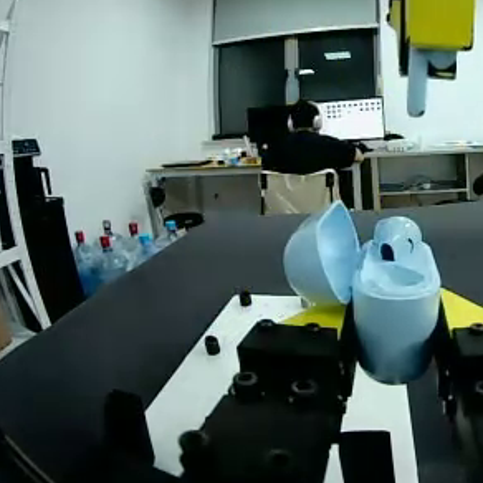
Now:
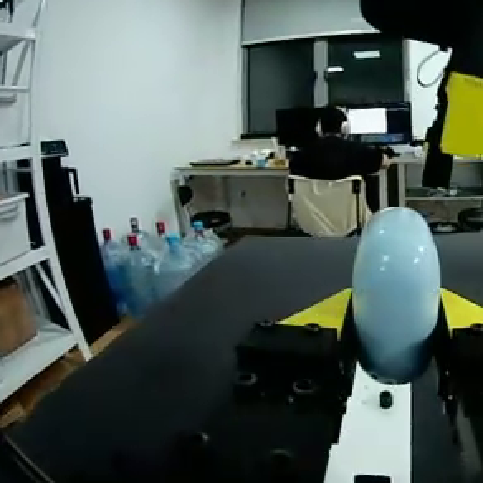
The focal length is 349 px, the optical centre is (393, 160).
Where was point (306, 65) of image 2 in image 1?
[277, 63]
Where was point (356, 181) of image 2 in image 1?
[329, 174]
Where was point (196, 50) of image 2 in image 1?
[167, 50]
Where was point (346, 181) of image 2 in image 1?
[319, 174]
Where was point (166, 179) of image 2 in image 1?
[138, 181]
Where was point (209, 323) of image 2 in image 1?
[172, 291]
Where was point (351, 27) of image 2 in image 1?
[321, 24]
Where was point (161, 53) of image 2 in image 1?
[132, 53]
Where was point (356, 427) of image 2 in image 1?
hidden
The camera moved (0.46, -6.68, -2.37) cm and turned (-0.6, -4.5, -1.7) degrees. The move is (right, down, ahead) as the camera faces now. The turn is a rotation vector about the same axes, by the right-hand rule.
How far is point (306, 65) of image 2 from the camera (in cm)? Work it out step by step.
Match in image 1: (277, 63)
Lens distortion: too large to triangulate
Depth ≈ 309.4 cm
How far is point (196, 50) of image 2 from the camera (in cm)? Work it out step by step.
Match in image 1: (167, 50)
Lens distortion: too large to triangulate
Depth ≈ 261.2 cm
